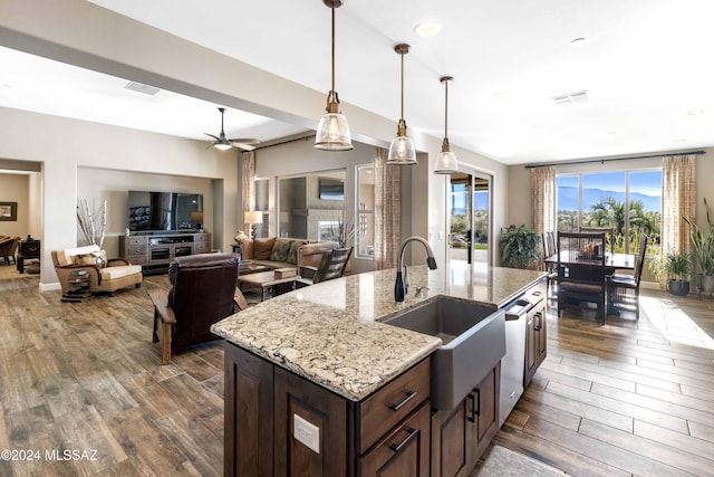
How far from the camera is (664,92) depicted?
139 inches

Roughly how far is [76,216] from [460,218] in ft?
24.1

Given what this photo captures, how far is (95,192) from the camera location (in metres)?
7.41

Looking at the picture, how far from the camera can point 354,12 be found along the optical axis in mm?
2268

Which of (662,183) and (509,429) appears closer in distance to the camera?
(509,429)

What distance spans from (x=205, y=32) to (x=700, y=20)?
3451 mm

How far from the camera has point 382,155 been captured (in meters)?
5.66

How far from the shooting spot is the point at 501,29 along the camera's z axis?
8.00 feet

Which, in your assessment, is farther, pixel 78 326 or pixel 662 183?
pixel 662 183

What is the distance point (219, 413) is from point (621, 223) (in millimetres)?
8083

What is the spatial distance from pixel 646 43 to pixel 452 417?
3.08m

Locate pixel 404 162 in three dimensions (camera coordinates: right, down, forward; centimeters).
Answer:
(38, -60, 268)

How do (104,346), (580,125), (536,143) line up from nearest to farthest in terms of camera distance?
(104,346) < (580,125) < (536,143)

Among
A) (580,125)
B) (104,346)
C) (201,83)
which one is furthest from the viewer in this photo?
(580,125)

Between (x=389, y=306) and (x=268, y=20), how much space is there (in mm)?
2128

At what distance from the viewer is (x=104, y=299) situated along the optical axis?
545 cm

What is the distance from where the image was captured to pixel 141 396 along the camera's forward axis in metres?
2.59

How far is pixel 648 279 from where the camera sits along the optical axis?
6.73 meters

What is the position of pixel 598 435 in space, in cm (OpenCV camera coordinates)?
(154, 125, 215)

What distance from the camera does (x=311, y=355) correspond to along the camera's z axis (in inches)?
44.5

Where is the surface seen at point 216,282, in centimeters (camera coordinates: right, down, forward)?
(-137, 43, 331)

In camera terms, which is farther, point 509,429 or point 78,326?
point 78,326

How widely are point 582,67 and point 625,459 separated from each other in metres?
3.03
